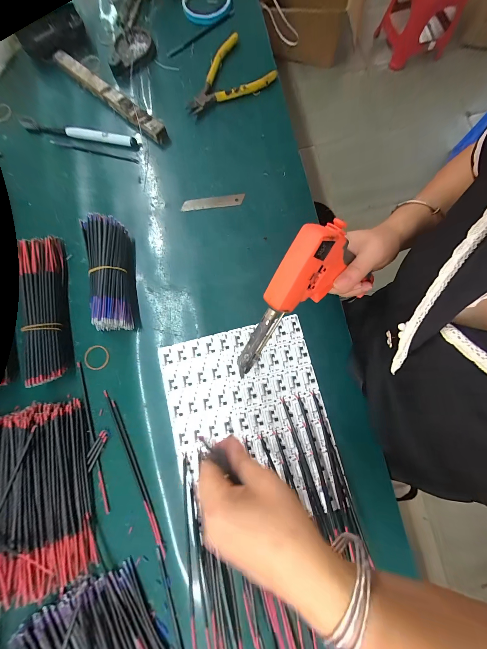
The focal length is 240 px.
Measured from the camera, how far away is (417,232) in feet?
0.904

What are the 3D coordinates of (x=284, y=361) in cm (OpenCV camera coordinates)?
(5.5, 4.9, 32.8)

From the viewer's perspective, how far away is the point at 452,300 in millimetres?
169

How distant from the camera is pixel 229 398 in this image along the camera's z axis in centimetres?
32.1

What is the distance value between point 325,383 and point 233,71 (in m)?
0.520

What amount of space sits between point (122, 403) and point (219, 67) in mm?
549

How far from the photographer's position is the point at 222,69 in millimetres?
406

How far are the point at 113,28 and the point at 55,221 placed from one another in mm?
321

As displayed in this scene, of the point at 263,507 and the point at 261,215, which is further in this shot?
the point at 261,215

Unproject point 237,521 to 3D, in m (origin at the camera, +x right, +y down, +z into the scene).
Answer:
(-0.004, 0.135, 0.168)

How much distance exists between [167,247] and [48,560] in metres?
0.402

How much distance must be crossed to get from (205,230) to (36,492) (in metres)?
0.392

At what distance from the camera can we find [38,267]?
0.323m

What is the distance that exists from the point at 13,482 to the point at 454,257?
0.487 meters

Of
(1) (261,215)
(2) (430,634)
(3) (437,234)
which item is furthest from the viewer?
(1) (261,215)

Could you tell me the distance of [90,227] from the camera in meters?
0.316

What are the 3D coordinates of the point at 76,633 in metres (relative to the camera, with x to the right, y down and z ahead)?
(-0.183, 0.340, 0.269)

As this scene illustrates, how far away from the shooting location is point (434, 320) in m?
0.175

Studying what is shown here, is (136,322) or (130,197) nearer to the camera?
(136,322)

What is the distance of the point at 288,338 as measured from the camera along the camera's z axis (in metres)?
0.334

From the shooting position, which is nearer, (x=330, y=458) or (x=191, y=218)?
(x=330, y=458)

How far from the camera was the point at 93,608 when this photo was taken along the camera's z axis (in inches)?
10.91

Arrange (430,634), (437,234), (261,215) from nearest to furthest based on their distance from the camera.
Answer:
(430,634)
(437,234)
(261,215)
